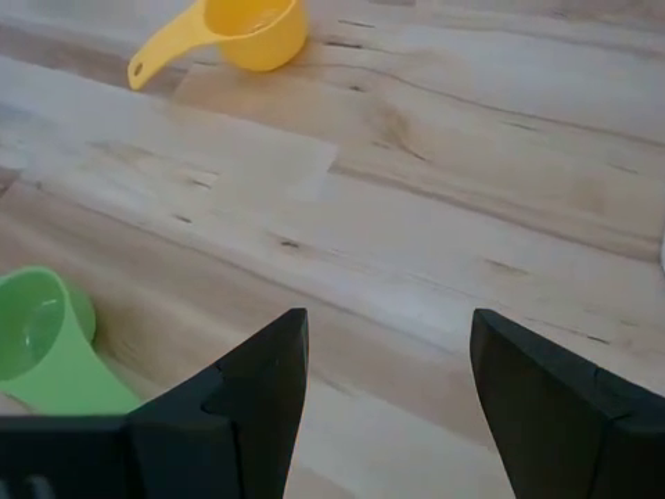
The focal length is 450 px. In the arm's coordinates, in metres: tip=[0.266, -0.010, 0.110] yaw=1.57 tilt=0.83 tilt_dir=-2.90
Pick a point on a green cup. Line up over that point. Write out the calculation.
Green cup: pixel (28, 333)
Where the gripper would land: (436, 398)
Gap right in the picture ≈ -0.241 m
Gap up in the picture ≈ 0.042 m
Picture right, in the arm's axes = (cos(yaw), sin(yaw)) = (cos(1.57), sin(1.57)) = (0.001, 1.000)
Picture up, in the arm's axes = (-sin(yaw), cos(yaw)) = (-1.000, 0.001)
Move = gap right * picture right + gap up * picture up = -0.241 * (0.001, 1.000) + 0.042 * (-1.000, 0.001) = (-0.042, -0.241) m
Target = tip + move = (0.266, -0.010) + (-0.042, -0.241) = (0.224, -0.251) m
Distance to move = sqrt((-0.042)^2 + (-0.241)^2) = 0.245 m
Lined up already (within 0.02 m)? 0.245 >= 0.02, so no
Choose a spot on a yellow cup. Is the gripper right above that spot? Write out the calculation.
Yellow cup: pixel (233, 32)
Where the gripper would land: (436, 398)
Gap right in the picture ≈ -0.121 m
Gap up in the picture ≈ 0.251 m
Picture right, in the arm's axes = (cos(yaw), sin(yaw)) = (cos(1.57), sin(1.57)) = (0.001, 1.000)
Picture up, in the arm's axes = (-sin(yaw), cos(yaw)) = (-1.000, 0.001)
Move = gap right * picture right + gap up * picture up = -0.121 * (0.001, 1.000) + 0.251 * (-1.000, 0.001) = (-0.251, -0.121) m
Target = tip + move = (0.266, -0.010) + (-0.251, -0.121) = (0.015, -0.131) m
Distance to move = sqrt((-0.251)^2 + (-0.121)^2) = 0.279 m
Lined up (within 0.02 m)? 0.279 >= 0.02, so no
